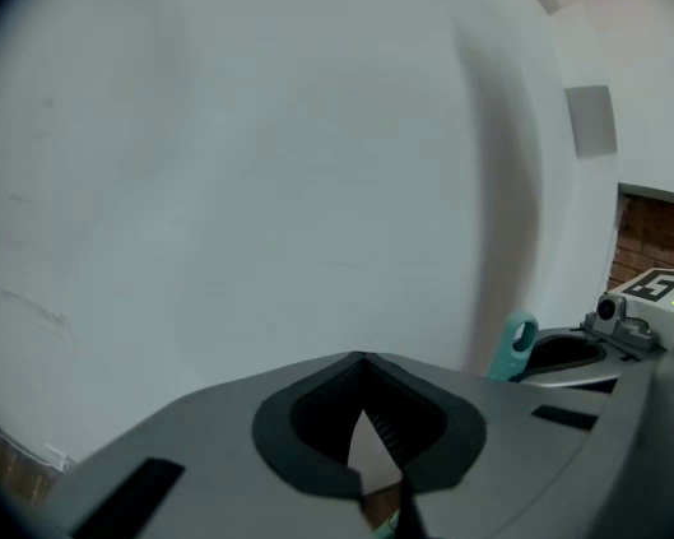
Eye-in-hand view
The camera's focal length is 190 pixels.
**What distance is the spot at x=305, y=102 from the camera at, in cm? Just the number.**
11.5

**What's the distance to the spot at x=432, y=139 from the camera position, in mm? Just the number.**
151

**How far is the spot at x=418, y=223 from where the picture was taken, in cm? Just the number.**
17.6

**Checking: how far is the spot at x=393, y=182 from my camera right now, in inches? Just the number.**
6.1

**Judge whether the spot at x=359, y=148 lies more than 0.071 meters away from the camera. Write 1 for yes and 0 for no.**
1

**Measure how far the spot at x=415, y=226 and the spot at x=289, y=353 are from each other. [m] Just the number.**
0.175

